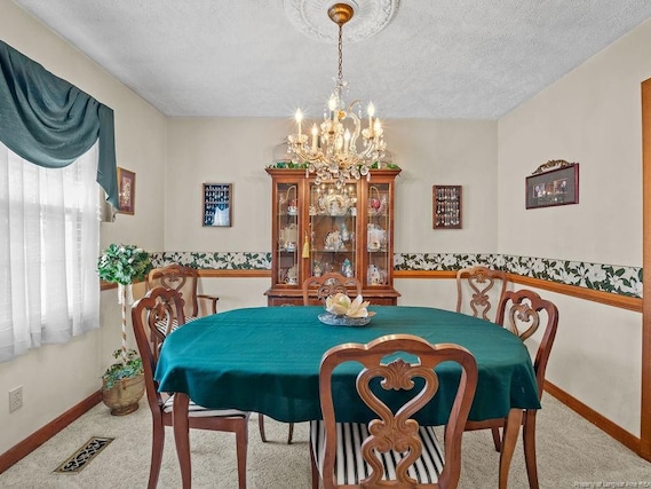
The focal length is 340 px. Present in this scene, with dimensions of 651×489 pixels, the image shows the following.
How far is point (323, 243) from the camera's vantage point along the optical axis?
141 inches

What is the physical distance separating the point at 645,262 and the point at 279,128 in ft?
10.8

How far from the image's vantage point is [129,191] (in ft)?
10.3

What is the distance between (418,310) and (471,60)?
1878mm

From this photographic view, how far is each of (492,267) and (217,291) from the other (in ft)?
9.98

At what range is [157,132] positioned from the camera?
362 cm

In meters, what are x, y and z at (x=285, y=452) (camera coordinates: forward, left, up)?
(2.11, 0.25, -1.29)

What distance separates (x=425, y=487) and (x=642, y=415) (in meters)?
1.85

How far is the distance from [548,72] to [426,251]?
191cm

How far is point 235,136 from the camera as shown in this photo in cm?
376

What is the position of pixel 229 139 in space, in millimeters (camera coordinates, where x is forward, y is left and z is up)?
(3765, 1054, 1158)

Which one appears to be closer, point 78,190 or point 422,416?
point 422,416

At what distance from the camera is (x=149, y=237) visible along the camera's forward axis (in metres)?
3.50

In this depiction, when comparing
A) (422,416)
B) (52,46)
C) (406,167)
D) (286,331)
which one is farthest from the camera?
(406,167)

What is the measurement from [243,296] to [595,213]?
3.28m

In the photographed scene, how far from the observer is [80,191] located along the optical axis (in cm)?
254

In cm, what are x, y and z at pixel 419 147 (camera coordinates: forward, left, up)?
(373, -104, 107)

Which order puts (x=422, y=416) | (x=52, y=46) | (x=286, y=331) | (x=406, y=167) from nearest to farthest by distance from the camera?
(x=422, y=416) < (x=286, y=331) < (x=52, y=46) < (x=406, y=167)

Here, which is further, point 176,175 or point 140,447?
point 176,175

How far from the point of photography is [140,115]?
130 inches

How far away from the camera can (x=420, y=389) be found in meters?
1.29

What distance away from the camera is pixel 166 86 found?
302 centimetres

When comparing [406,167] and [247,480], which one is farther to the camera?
[406,167]
